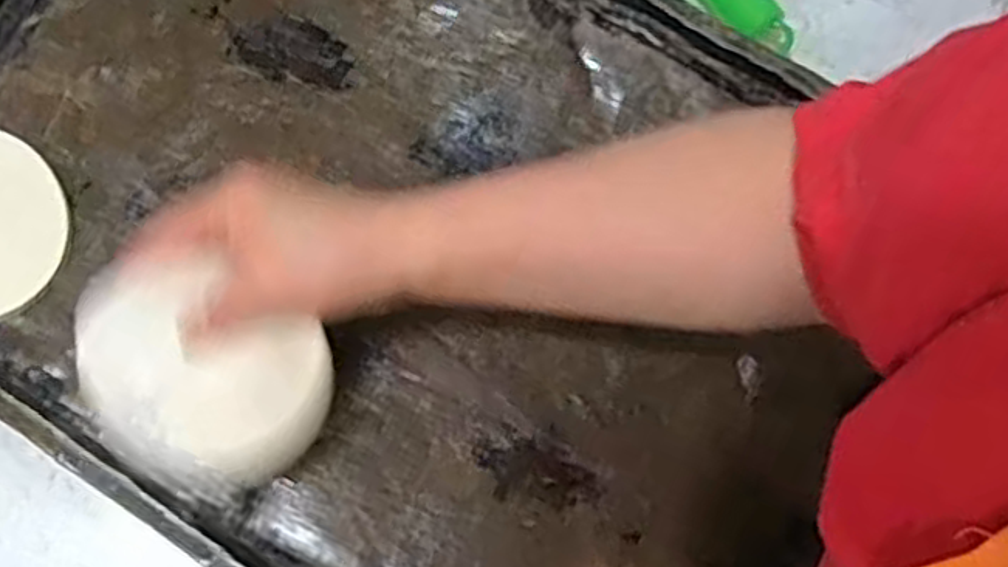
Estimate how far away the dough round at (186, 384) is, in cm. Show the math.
Edges: (76, 373), (334, 373)
True size ≈ 13.2 cm
Size in the image = 334 − 76 = 258 px
Focal length ≈ 950 px
Depth = focal length × true size / size in the image = 950 × 13.2 / 258 = 48.6 cm
